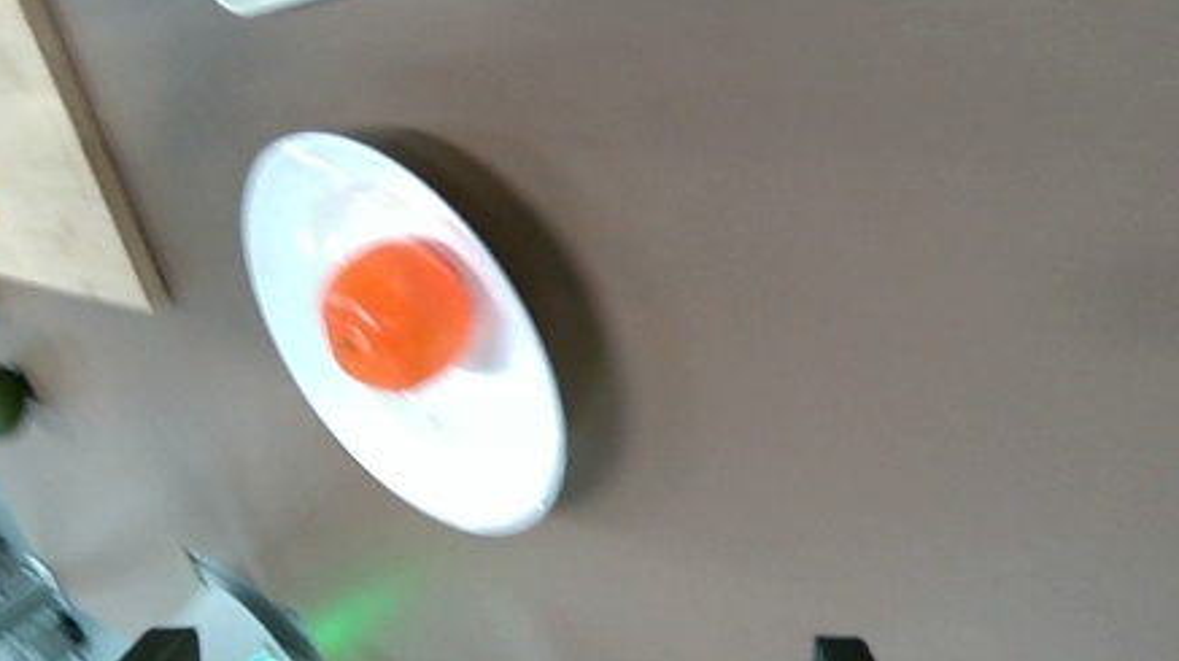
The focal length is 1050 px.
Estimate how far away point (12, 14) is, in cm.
68.5
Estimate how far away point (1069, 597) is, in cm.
37.3
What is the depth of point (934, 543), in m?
0.40
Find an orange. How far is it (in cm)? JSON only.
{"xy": [400, 308], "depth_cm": 46.9}
